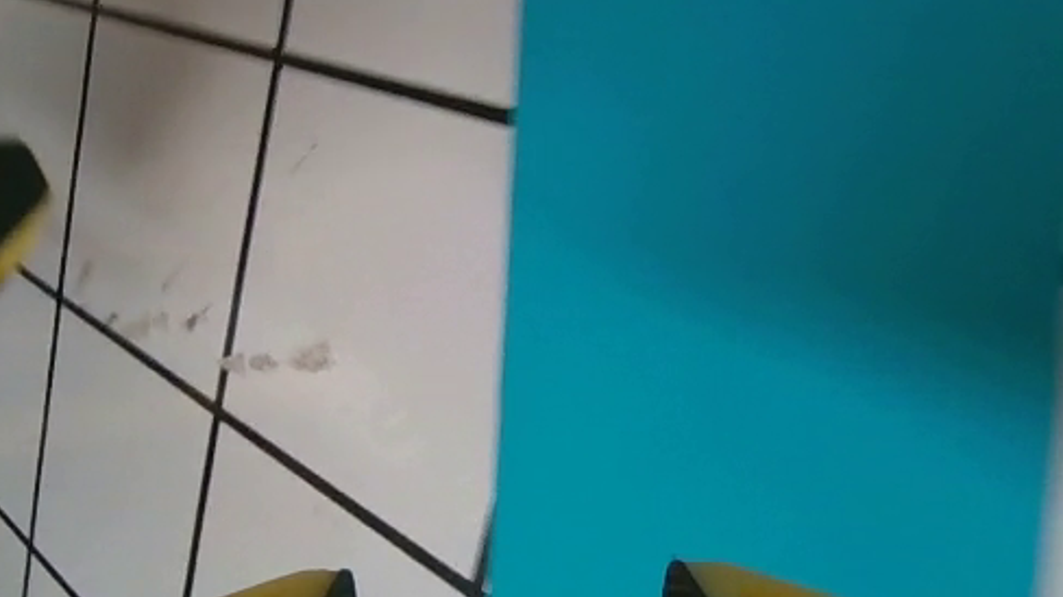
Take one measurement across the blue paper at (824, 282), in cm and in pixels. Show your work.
Physical span ≈ 9.5 cm
Edges: (512, 264), (1060, 297)
Apparent span = √((1060 − 512)² + (297 − 264)²) = 549 px
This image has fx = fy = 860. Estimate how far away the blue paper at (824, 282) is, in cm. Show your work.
Distance from the camera = focal length × physical span ÷ apparent span = 860 × 9.5 ÷ 549 = 14.9 cm
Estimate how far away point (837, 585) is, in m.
0.139
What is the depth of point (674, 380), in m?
0.156
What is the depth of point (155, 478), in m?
0.269
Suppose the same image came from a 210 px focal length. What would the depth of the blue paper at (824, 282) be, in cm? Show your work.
Distance from the camera = focal length × physical span ÷ apparent span = 210 × 9.5 ÷ 549 = 3.6 cm
